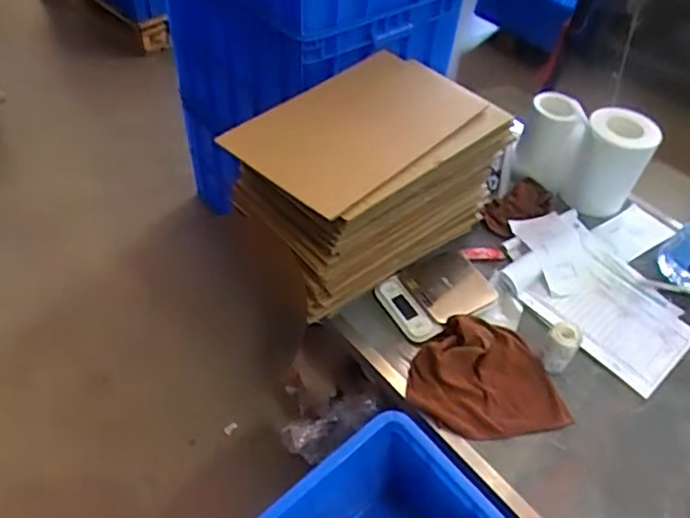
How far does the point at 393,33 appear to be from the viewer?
116.2 centimetres

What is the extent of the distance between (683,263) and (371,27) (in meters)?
0.768

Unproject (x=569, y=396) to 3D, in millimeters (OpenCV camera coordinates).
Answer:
(378, 232, 971)

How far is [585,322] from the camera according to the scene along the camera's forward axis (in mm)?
1066

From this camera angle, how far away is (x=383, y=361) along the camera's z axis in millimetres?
1030

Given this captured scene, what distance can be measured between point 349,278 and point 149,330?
89.5 centimetres

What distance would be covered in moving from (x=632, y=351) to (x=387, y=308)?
1.455 feet

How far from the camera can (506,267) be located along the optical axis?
3.617 feet

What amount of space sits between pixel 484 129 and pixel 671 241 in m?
0.488

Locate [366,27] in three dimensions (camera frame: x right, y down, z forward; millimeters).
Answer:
(43, -454, 1132)

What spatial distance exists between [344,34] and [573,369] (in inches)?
28.80

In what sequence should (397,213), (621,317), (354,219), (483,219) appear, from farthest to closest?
(483,219) > (621,317) > (397,213) > (354,219)

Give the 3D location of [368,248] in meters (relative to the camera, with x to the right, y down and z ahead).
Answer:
(0.037, -0.017, 0.927)

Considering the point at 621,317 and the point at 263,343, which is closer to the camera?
the point at 621,317

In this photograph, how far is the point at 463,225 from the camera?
1.175 meters

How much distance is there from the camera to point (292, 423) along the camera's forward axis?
1.353m

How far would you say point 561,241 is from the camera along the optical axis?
1.151m

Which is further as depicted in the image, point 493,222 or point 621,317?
point 493,222

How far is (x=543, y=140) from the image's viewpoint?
1.271 m

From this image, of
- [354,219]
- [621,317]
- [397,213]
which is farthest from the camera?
[621,317]

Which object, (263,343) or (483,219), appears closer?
(483,219)

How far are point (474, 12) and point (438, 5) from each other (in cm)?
149.6

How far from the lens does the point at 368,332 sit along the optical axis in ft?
3.547
